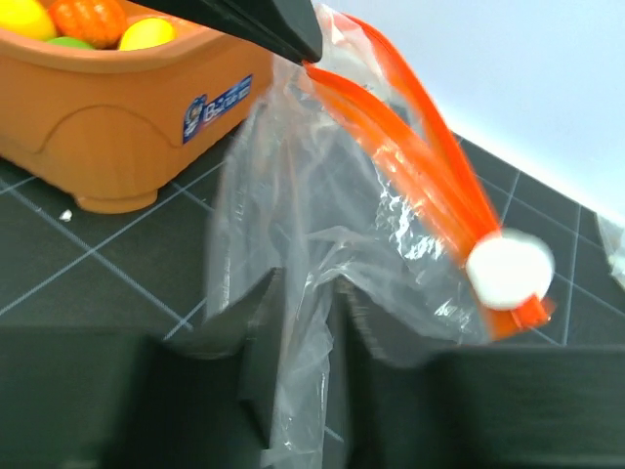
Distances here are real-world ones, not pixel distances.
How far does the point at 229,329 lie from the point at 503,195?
21.91 inches

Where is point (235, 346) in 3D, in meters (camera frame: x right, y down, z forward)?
(-0.016, 0.022, 0.076)

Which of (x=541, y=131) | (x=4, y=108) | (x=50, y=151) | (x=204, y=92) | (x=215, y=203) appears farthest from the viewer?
(x=541, y=131)

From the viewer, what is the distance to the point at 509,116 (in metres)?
0.597

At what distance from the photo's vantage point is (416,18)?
0.582 meters

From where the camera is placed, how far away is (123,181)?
32.8 centimetres

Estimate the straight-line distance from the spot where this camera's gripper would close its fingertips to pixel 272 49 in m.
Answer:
0.095

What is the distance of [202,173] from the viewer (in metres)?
0.423

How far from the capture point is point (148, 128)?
11.77 inches

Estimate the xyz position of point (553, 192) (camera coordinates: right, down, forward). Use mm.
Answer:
(376, -64, 596)

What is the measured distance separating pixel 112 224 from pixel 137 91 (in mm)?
142

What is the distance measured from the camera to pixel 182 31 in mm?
538

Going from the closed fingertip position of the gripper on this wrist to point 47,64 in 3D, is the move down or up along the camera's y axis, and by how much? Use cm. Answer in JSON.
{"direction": "up", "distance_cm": 11.8}

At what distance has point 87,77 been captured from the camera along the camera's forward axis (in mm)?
237

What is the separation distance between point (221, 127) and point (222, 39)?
0.386 ft

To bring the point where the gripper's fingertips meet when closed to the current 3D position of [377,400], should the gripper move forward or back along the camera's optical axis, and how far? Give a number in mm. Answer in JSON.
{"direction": "back", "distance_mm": 85}

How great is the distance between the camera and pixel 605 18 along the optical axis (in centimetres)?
47.6

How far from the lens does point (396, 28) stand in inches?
23.86

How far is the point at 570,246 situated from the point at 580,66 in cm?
24.5

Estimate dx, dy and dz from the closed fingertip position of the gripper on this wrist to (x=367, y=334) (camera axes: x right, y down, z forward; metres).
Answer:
(0.015, 0.005, -0.061)

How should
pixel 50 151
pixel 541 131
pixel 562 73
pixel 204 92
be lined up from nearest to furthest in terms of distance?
pixel 50 151, pixel 204 92, pixel 562 73, pixel 541 131

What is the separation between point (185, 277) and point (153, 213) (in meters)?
0.080

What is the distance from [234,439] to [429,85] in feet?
2.155

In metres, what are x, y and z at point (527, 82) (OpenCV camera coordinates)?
(0.315, -0.223, 0.558)

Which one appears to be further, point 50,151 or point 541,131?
point 541,131

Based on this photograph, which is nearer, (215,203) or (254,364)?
(254,364)

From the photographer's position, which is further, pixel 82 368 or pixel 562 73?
pixel 562 73
